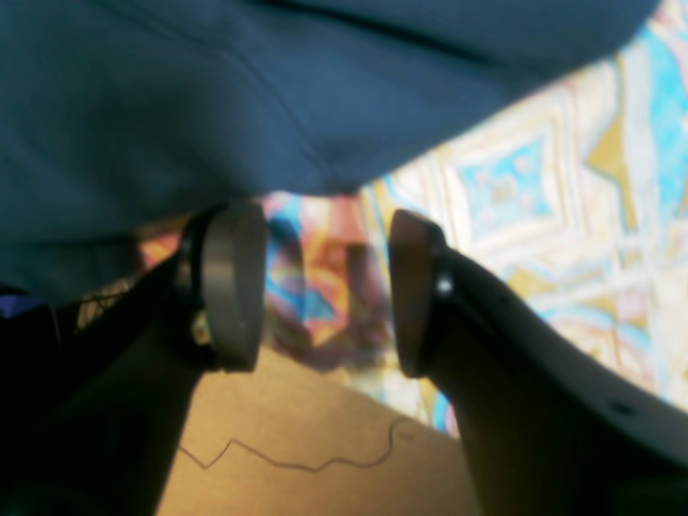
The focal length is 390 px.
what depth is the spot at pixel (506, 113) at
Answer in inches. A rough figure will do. About 5in.
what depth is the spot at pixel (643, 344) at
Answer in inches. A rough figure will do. About 6in.
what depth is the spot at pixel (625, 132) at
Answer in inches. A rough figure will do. About 5in.
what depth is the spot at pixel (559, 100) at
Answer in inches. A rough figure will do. About 5in.
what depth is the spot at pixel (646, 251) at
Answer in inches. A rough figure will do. About 6in.
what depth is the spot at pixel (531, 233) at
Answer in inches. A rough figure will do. About 6in.
